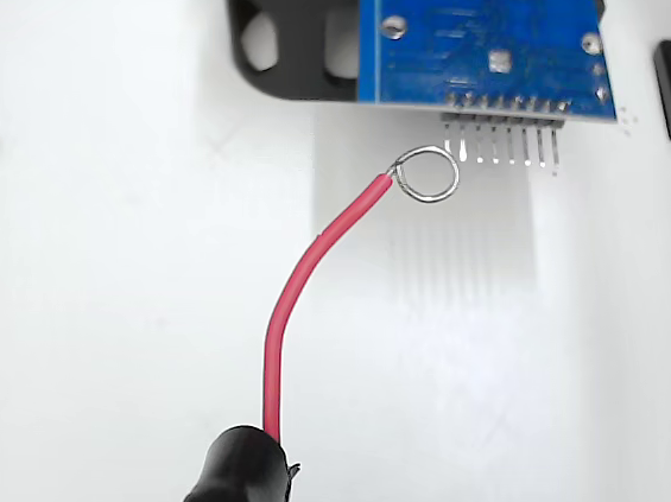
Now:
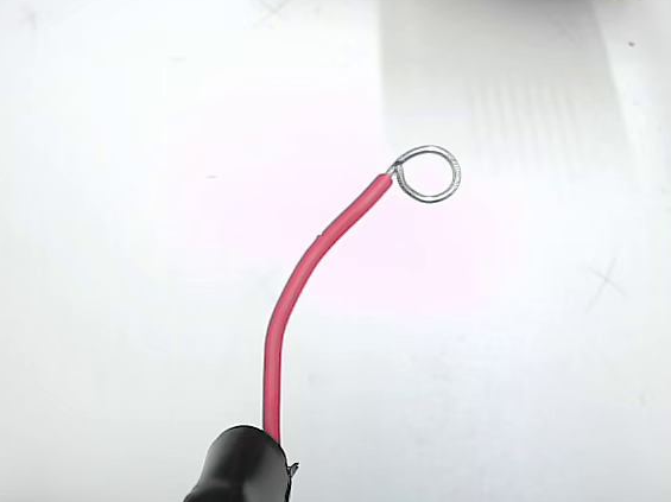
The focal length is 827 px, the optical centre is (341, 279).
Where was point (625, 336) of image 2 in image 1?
[514, 469]
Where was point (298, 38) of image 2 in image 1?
[238, 177]
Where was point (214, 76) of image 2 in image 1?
[162, 217]
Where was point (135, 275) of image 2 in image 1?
[100, 410]
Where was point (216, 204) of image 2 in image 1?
[165, 347]
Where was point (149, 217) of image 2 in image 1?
[109, 357]
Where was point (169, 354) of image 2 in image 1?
[130, 479]
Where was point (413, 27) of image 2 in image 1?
[345, 163]
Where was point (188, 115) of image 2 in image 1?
[140, 258]
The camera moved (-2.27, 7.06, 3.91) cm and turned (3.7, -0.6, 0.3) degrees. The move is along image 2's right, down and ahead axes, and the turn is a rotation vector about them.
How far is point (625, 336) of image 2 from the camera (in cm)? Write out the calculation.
Match in image 1: (514, 469)
Lens distortion: too large to triangulate
Depth by eye ~ 24.5 cm
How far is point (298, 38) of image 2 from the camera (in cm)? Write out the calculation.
Match in image 1: (238, 177)
Lens distortion: too large to triangulate
Depth by eye ~ 29.6 cm
